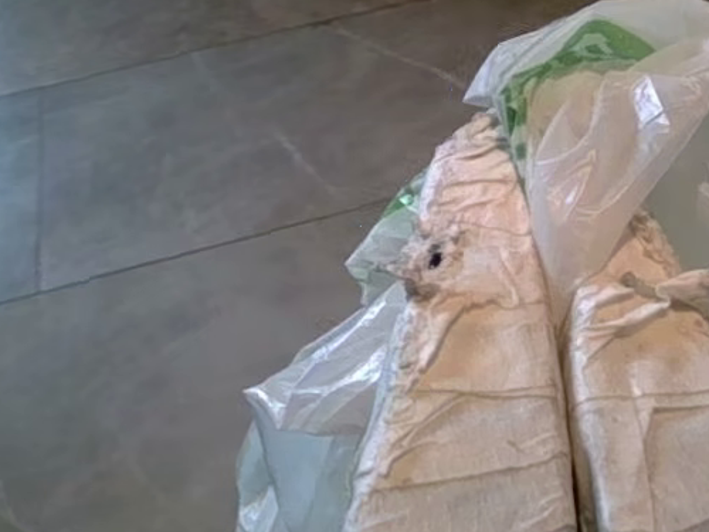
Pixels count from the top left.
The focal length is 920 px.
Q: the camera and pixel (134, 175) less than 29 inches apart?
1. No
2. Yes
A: 1
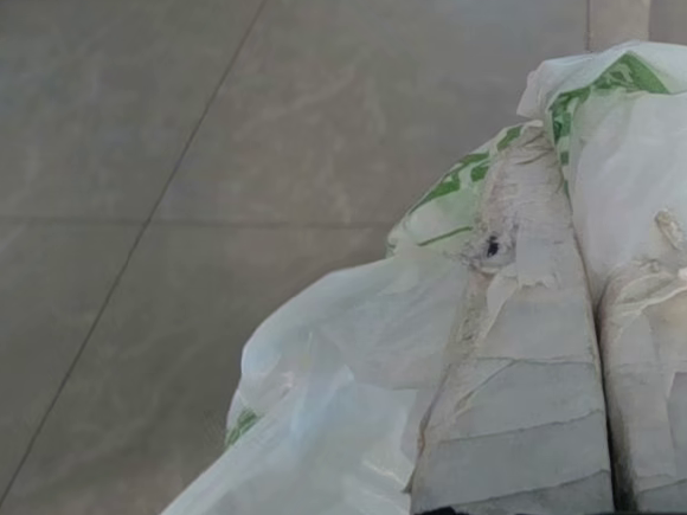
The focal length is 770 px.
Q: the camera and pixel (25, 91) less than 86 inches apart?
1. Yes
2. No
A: 1
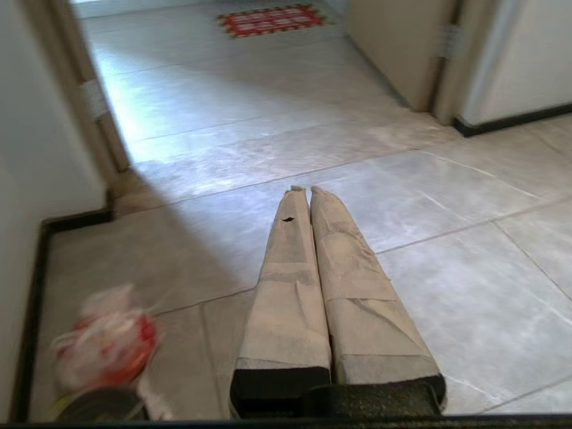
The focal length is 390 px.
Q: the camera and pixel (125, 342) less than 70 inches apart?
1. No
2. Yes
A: 2
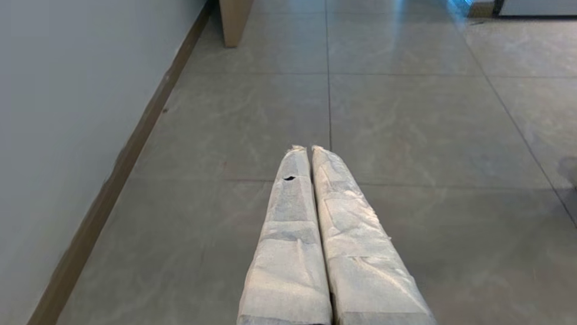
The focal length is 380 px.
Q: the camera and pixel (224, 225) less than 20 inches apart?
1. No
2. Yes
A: 1
